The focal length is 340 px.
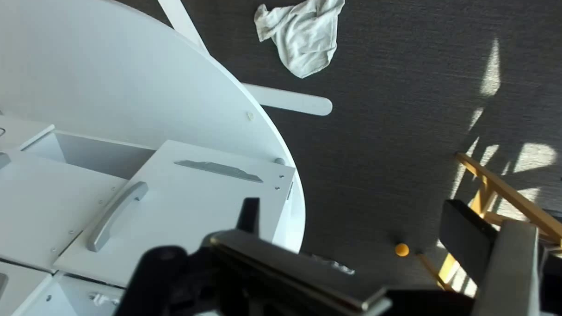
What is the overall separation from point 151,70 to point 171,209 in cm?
27.7

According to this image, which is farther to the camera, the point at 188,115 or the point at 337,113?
the point at 337,113

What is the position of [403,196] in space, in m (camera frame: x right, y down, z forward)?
(0.601, 0.189, 1.648)

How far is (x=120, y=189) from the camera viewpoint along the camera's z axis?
551 millimetres

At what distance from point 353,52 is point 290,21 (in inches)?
10.27

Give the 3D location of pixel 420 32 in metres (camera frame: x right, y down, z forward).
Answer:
(0.491, -0.442, 1.193)

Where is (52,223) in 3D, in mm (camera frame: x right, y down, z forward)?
(-333, 96, 500)

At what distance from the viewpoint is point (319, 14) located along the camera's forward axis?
1218mm

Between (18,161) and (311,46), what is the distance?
3.269 ft

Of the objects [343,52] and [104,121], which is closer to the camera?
[104,121]

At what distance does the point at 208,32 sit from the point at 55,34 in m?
0.79

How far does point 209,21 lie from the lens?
1.35 meters

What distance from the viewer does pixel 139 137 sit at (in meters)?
0.74

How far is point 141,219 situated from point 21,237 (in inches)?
6.12

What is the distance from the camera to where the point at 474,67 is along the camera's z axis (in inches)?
48.01

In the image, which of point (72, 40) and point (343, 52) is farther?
point (343, 52)

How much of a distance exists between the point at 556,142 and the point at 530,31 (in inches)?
19.23

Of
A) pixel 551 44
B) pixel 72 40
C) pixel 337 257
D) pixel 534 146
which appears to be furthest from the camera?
pixel 337 257

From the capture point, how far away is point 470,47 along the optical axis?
1186 mm

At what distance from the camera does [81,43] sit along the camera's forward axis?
64.9cm

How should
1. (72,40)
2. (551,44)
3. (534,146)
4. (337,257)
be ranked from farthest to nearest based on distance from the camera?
(337,257)
(534,146)
(551,44)
(72,40)

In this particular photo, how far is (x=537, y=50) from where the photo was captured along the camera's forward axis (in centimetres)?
114.4

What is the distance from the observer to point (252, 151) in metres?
0.70
